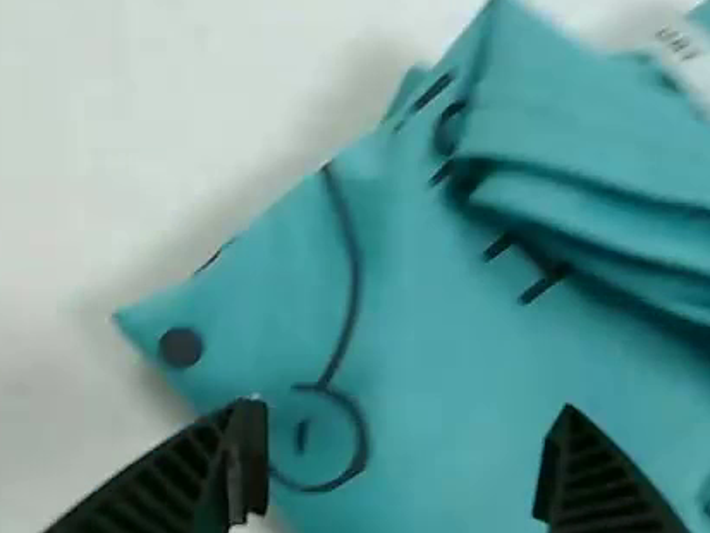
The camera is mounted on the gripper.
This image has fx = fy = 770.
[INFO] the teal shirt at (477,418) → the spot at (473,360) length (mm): 16
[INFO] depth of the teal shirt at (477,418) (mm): 205
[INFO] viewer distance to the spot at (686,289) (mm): 197
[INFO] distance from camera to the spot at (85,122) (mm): 208
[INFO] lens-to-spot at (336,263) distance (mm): 205
